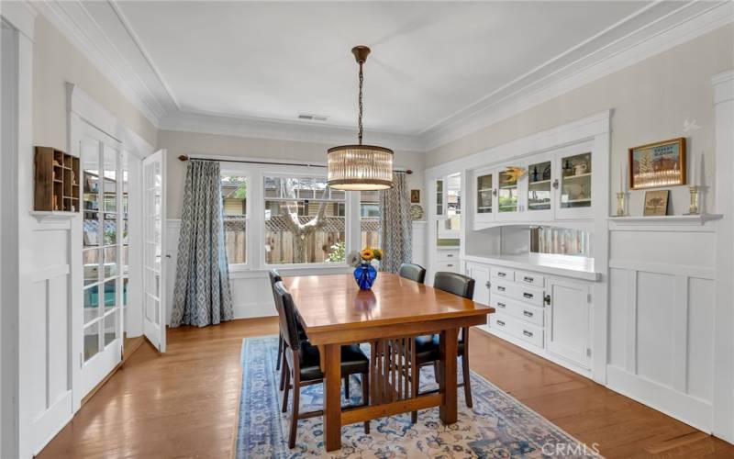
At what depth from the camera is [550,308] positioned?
3.36 metres

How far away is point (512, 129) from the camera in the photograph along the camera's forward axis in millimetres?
3848

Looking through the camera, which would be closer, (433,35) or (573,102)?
(433,35)

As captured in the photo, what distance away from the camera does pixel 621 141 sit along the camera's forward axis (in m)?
2.73

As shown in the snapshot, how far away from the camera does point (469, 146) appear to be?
4.57 metres

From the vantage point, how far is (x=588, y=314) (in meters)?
2.99

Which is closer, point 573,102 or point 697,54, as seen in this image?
point 697,54

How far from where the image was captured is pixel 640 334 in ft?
8.50

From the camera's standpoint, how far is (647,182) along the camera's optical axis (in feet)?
8.35

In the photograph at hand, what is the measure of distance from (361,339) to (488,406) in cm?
122

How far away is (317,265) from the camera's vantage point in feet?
17.0

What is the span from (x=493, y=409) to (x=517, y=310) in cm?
154

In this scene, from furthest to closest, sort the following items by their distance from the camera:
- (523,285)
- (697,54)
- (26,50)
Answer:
1. (523,285)
2. (697,54)
3. (26,50)

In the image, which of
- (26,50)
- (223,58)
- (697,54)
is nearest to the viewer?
(26,50)

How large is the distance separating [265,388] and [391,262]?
2.91m

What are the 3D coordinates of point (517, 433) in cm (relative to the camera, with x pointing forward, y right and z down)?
(218, 93, 125)

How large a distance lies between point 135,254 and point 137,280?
29cm

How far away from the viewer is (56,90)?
2.19 m

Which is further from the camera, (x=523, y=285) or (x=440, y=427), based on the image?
(x=523, y=285)

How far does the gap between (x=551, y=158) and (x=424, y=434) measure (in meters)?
2.72

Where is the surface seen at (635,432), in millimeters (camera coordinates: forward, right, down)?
(2188, 1658, 1255)

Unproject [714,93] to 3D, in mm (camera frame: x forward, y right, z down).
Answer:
(2182, 2139, -839)

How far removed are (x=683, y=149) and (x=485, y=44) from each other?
1.52 meters
